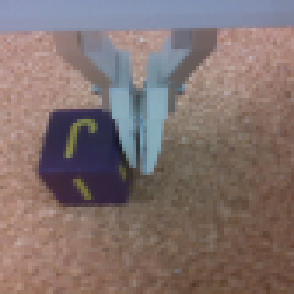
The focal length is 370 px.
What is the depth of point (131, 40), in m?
0.258
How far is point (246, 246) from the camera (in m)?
0.168
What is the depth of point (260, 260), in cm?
16.4
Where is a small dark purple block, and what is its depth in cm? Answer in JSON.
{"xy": [82, 162], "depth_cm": 16.3}
